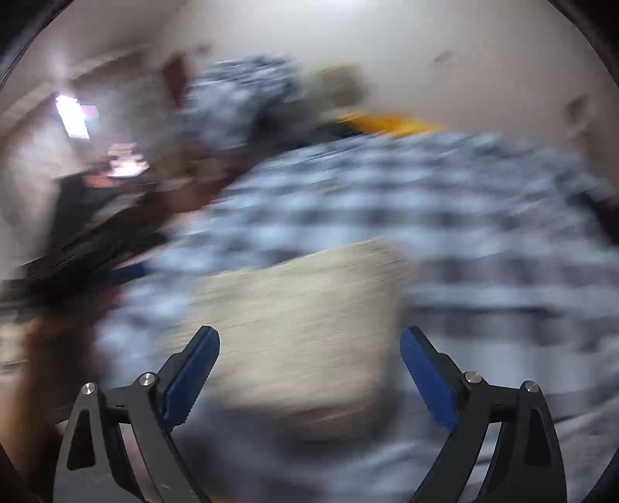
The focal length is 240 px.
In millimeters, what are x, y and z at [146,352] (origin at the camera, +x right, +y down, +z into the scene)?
(-307, 164, 344)

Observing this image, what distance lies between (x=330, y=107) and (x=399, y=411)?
2122 millimetres

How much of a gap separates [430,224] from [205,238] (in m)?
0.518

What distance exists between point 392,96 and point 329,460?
2.221 meters

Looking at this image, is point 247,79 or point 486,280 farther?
point 247,79

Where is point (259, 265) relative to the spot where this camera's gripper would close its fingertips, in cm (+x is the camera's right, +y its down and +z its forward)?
(-9.7, -3.4, 30.2)

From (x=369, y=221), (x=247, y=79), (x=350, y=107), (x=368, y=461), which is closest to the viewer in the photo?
(x=368, y=461)

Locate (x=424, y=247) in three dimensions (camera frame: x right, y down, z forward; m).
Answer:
(0.184, -0.028, 0.363)

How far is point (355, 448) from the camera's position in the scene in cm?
19.3

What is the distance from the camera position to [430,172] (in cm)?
52.7

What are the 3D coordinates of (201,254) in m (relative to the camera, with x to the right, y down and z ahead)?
(-0.258, -0.023, 0.516)

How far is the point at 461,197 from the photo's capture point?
430 millimetres

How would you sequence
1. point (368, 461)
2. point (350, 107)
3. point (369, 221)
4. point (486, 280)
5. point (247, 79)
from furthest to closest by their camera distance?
point (350, 107)
point (247, 79)
point (369, 221)
point (486, 280)
point (368, 461)

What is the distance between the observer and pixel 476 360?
221 mm

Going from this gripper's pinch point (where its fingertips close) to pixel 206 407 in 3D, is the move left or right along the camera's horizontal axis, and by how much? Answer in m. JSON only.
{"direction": "left", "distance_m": 0.142}

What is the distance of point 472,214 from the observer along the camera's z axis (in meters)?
0.384

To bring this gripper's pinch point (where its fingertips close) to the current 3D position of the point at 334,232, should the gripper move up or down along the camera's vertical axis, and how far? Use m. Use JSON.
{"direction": "up", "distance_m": 0.098}

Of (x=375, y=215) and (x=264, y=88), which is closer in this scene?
(x=375, y=215)

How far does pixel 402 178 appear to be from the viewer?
538 mm

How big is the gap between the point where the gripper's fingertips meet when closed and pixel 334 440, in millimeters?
171

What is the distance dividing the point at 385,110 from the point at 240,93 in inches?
48.84

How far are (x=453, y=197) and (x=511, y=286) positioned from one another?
24.6cm

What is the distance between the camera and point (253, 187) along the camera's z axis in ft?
2.337

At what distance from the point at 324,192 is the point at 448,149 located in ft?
1.413

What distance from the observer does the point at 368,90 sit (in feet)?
4.764

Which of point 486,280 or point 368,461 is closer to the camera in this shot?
point 368,461

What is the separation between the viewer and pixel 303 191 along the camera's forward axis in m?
0.607
